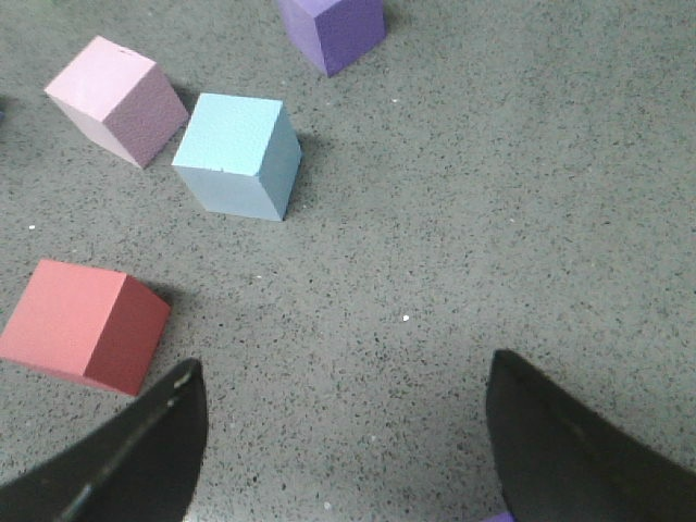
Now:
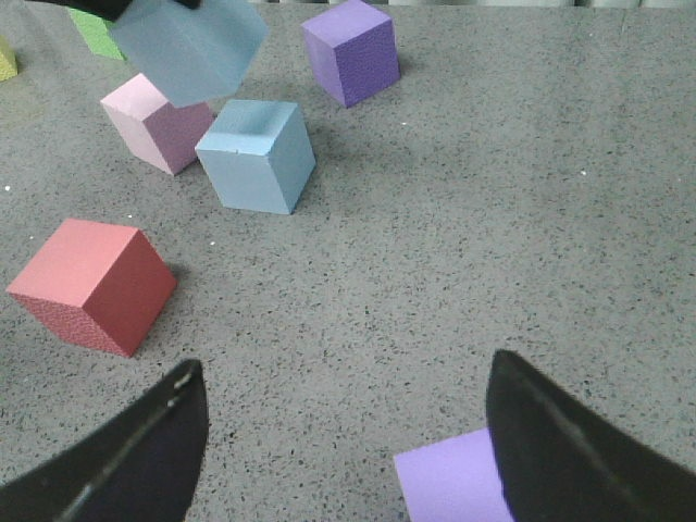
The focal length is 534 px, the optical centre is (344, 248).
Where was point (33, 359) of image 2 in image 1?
[30, 400]
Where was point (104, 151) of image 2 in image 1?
[55, 134]
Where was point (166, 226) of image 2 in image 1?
[146, 236]
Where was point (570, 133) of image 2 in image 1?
[575, 117]
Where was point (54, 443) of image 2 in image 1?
hidden
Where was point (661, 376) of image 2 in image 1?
[664, 405]
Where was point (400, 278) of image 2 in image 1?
[407, 300]
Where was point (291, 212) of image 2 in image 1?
[283, 218]
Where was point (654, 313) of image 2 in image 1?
[658, 337]
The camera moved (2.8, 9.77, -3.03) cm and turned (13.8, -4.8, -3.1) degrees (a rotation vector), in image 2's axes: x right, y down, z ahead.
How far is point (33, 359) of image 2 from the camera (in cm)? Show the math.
In image 1: (30, 400)
Lens distortion: small
With the camera's turn undone = (30, 400) rotated by (-13.8, 4.8, 3.1) degrees = (49, 523)
Shift in y = 523 - 359 = 164 px
Pixels from centre = 523 - 248 = 275 px
Depth = (focal length * move down - pixels from centre * move ahead) / shift = (534 * 9.77 - 275 * (-3.03)) / 164 = (5217.18 - (-833.25)) / 164 = 6050.43 / 164 = 36.9 cm
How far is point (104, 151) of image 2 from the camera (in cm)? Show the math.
In image 1: (55, 134)
Lens distortion: small
With the camera's turn undone = (55, 134) rotated by (-13.8, 4.8, 3.1) degrees = (119, 253)
Shift in y = 253 - 151 = 102 px
Pixels from centre = 253 - 248 = 5 px
Depth = (focal length * move down - pixels from centre * move ahead) / shift = (534 * 9.77 - 5 * (-3.03)) / 102 = (5217.18 - (-15.15)) / 102 = 5232.33 / 102 = 51.3 cm
